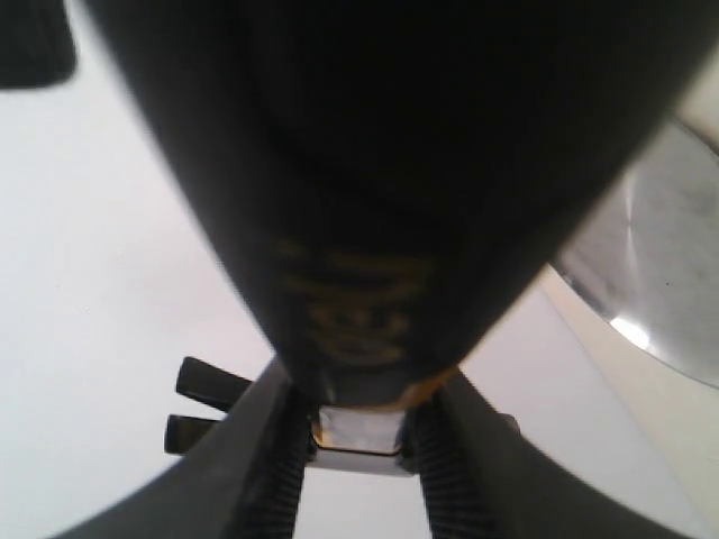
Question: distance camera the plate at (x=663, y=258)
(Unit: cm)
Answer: 38.7 cm from the camera.

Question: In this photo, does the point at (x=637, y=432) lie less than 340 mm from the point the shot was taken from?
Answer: No.

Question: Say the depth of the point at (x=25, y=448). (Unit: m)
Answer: Close to 0.582 m.

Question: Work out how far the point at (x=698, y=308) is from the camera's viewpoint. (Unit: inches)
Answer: Roughly 15.2 in from the viewpoint.

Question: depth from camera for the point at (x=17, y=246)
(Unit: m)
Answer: Roughly 0.584 m.

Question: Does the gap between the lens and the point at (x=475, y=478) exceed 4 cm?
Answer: Yes.

